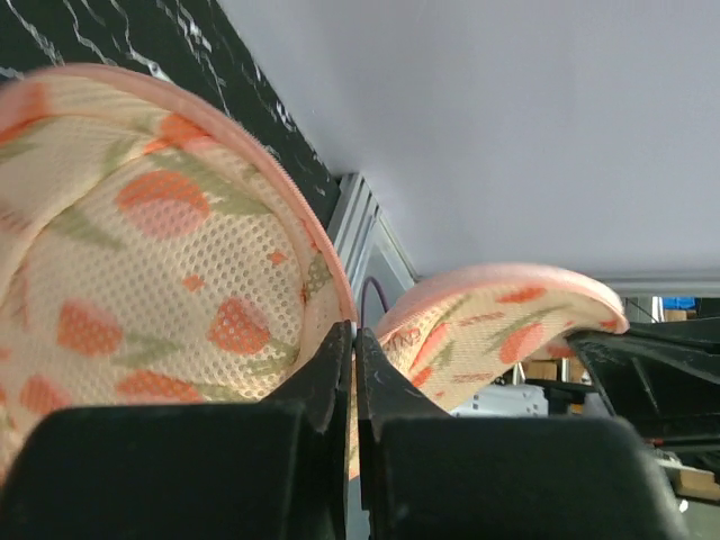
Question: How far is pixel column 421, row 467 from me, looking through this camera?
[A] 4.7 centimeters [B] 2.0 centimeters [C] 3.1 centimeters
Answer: [C] 3.1 centimeters

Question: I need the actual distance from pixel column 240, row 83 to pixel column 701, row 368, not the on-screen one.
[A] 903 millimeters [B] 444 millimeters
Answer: [B] 444 millimeters

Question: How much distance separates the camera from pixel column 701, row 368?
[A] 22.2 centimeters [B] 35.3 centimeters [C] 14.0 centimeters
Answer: [A] 22.2 centimeters

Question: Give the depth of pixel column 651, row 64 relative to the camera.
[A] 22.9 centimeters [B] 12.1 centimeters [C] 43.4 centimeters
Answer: [C] 43.4 centimeters

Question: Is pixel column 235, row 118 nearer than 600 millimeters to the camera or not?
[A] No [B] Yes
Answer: [B] Yes

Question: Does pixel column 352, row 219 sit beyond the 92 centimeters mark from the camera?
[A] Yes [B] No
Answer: [B] No

